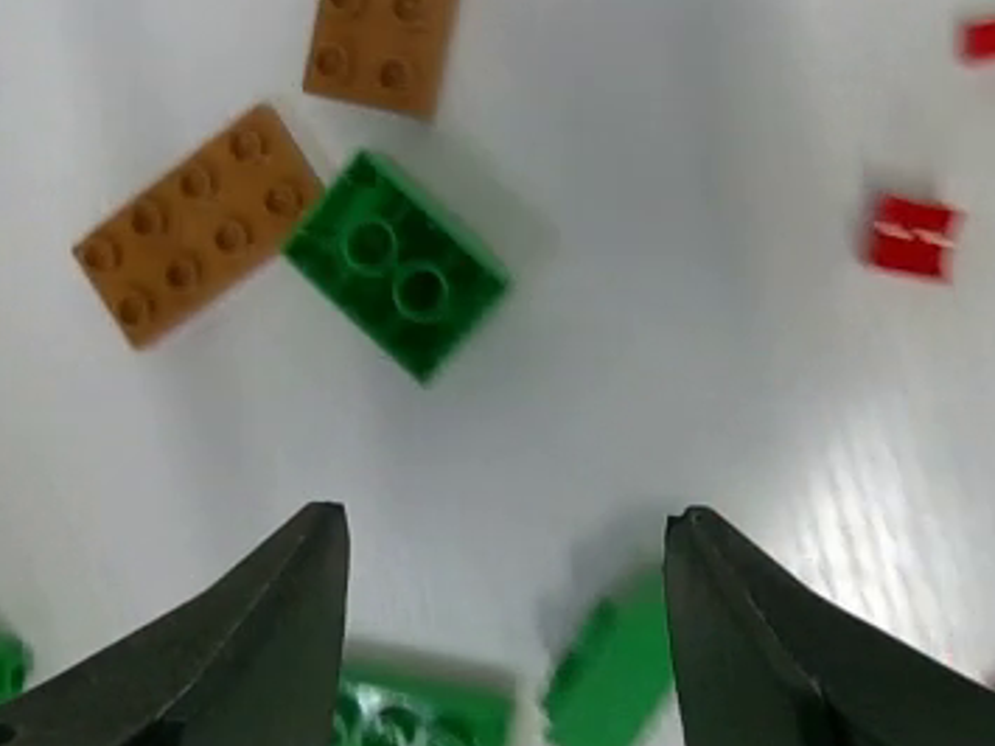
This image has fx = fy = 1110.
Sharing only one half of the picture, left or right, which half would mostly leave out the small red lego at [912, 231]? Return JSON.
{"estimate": "left"}

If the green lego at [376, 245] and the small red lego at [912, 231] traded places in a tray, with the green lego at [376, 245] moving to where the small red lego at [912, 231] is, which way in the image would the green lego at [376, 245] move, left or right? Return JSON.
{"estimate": "right"}

